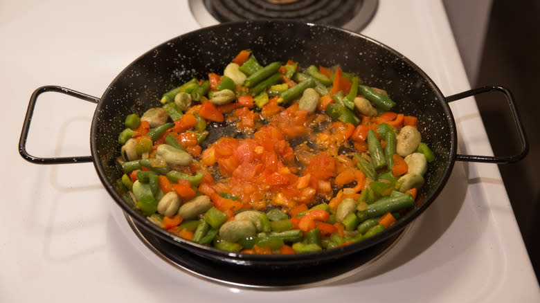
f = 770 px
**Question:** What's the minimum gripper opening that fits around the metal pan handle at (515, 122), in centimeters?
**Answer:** 6 cm.

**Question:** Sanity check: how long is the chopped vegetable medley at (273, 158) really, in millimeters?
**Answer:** 269 mm.

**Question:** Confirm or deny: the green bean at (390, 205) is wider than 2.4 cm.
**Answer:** No.

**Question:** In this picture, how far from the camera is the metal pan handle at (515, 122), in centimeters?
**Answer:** 65 cm.

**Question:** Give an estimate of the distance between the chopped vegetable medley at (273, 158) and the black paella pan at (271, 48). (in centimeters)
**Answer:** 14 cm.

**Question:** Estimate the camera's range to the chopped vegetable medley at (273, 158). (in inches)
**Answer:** 26 in.

